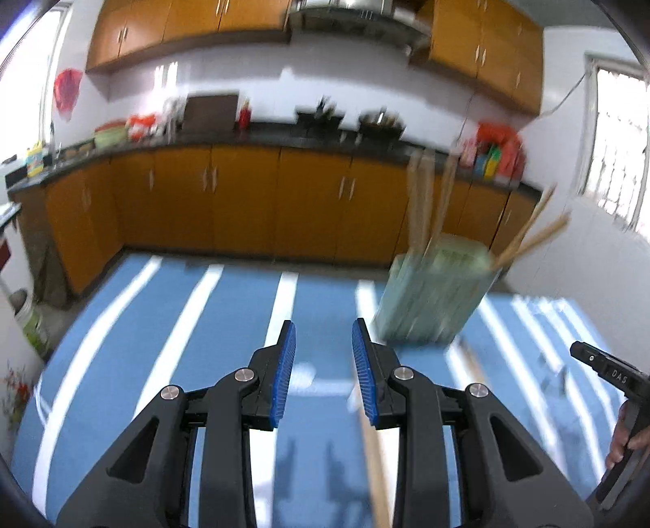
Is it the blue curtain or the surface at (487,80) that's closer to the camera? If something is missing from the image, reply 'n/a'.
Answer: n/a
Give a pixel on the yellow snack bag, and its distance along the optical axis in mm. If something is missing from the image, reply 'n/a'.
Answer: n/a
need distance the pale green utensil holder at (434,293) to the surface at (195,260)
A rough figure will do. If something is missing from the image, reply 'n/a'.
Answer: Measured point to point, the pale green utensil holder at (434,293) and the surface at (195,260) are 1528 mm apart.
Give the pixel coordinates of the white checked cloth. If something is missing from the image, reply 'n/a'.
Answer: n/a
